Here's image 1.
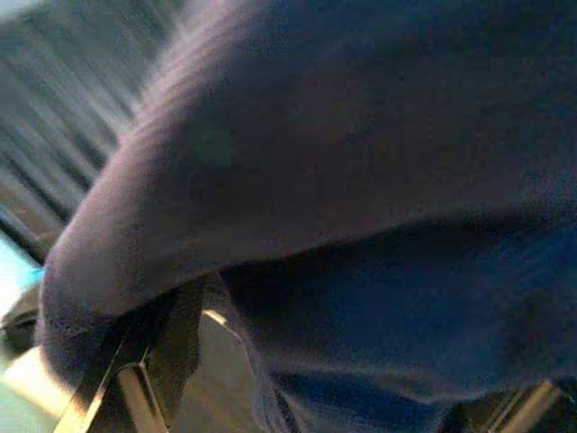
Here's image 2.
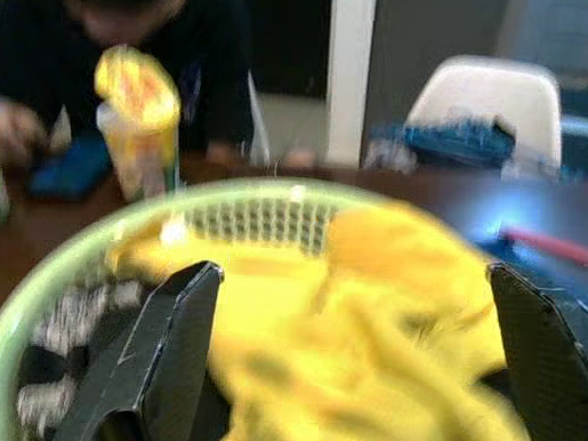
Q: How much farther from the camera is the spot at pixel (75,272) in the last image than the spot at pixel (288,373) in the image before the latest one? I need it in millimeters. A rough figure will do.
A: 219 millimetres
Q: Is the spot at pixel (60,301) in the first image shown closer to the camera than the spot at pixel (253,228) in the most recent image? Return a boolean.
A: True
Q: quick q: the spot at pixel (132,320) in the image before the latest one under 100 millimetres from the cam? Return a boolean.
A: True
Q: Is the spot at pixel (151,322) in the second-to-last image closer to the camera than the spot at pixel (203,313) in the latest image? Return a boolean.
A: True
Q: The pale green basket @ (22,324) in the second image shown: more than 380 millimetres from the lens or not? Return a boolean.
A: False
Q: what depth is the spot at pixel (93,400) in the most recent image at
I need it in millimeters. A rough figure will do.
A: 69 millimetres
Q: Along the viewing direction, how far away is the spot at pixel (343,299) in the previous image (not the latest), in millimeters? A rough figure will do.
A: 64 millimetres
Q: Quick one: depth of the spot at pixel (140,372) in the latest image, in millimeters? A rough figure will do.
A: 72 millimetres
